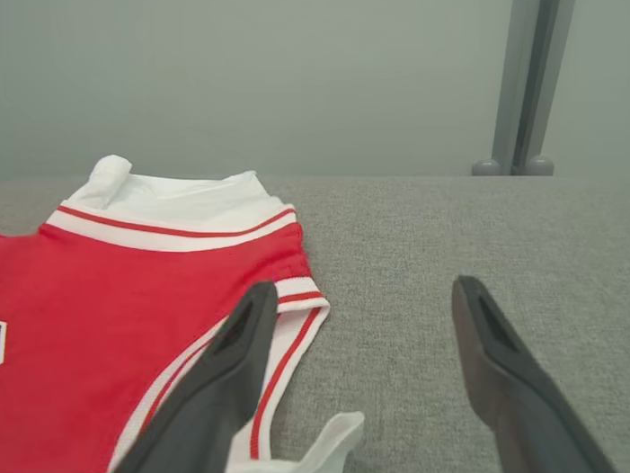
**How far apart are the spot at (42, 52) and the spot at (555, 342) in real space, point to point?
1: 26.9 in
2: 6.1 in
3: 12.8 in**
1: 26.9 in

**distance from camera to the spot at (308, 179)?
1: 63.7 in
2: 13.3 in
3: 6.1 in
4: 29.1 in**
2: 13.3 in

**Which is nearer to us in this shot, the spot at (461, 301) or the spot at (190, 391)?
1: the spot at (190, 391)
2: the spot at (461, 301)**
1: the spot at (190, 391)

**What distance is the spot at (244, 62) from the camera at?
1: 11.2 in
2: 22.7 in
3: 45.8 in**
2: 22.7 in

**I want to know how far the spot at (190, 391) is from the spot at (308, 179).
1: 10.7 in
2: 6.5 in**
1: 10.7 in

